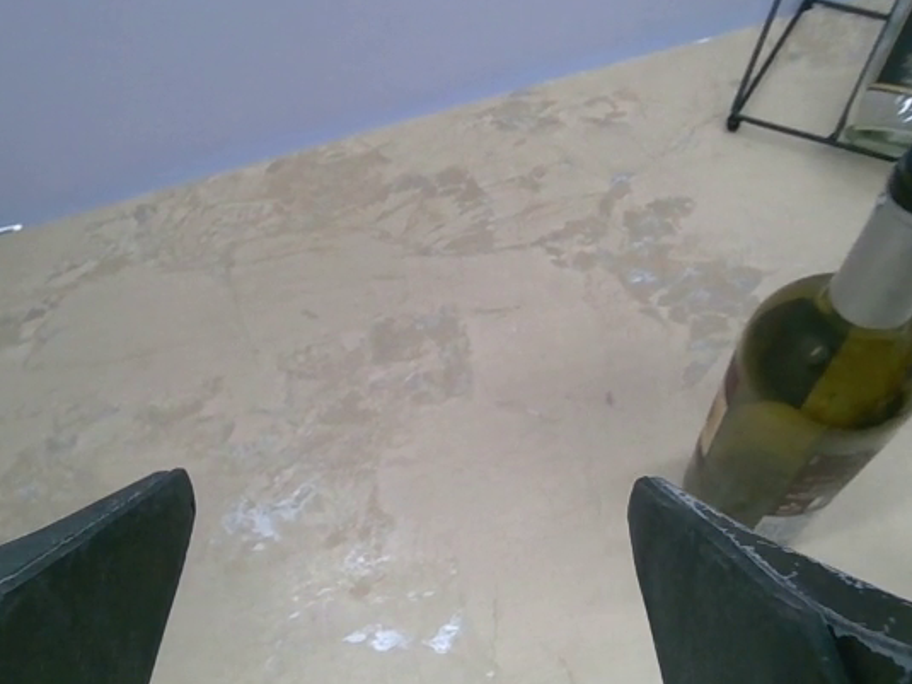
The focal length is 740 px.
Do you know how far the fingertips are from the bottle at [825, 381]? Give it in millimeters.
211 millimeters
